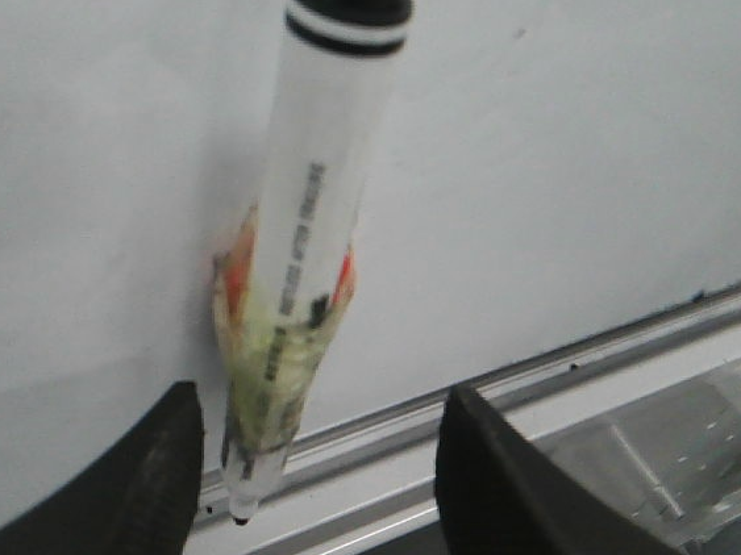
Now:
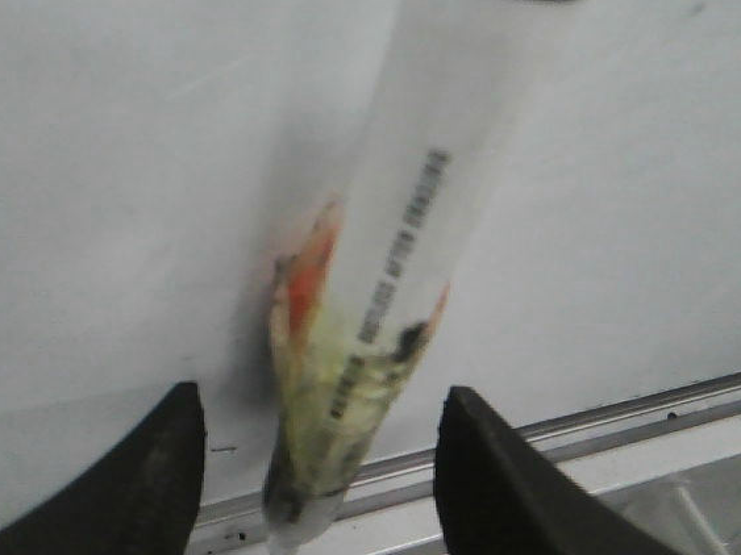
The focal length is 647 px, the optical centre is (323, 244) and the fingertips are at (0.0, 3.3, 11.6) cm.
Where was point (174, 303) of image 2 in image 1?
[132, 300]
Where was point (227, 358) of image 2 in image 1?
[182, 345]
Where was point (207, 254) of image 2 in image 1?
[155, 257]
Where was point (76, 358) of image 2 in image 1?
[52, 354]
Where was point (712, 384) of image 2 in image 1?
[603, 337]
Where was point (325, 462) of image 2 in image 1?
[267, 420]
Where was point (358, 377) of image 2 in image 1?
[283, 344]
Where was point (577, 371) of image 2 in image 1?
[482, 334]
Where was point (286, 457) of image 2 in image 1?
[236, 421]
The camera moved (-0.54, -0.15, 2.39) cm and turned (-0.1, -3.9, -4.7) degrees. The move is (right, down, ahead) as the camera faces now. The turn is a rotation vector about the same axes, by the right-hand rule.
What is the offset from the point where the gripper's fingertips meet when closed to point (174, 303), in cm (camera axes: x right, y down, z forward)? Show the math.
Same point in image 1: (132, 300)
Lens distortion: small
Without the rotation = (132, 300) rotated by (0.1, 3.9, 4.7) degrees = (175, 284)
Parallax in y = 284 - 303 = -19 px
Pixels from centre = 284 - 244 = 40 px
Depth = (focal length * move down - pixels from centre * move ahead) / parallax = (647 * (-0.15) - 40 * 2.39) / (-19) = (-97.05 - 95.6) / (-19) = -192.65 / (-19) = 10.1 cm
Right of the camera = (x - centre x) * depth / focal length = (174 - 323) * 10.1 / 647 = -2.3 cm
Down from the camera = (y - centre y) * depth / focal length = (303 - 244) * 10.1 / 647 = 0.9 cm
From the fingertips = (right, down, depth) - fingertips = (-2.3, 0.9, 10.1) - (0.0, 3.3, 11.6) = (-2.3, -2.4, -1.5) cm
Is that point where the fingertips would close? no
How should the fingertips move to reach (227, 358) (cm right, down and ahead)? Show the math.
Same point in image 1: (182, 345)
Lens distortion: small
Without the rotation = (182, 345) rotated by (0.1, 3.9, 4.7) degrees = (220, 333)
Parallax in y = 333 - 358 = -25 px
Pixels from centre = 333 - 244 = 89 px
Depth = (focal length * move down - pixels from centre * move ahead) / parallax = (647 * (-0.15) - 89 * 2.39) / (-25) = (-97.05 - 212.71) / (-25) = -309.76 / (-25) = 12.4 cm
Right of the camera = (x - centre x) * depth / focal length = (227 - 323) * 12.4 / 647 = -1.8 cm
Down from the camera = (y - centre y) * depth / focal length = (358 - 244) * 12.4 / 647 = 2.2 cm
From the fingertips = (right, down, depth) - fingertips = (-1.8, 2.2, 12.4) - (0.0, 3.3, 11.6) = (-1.8, -1.1, 0.8) cm
Is that point where the fingertips would close? maybe
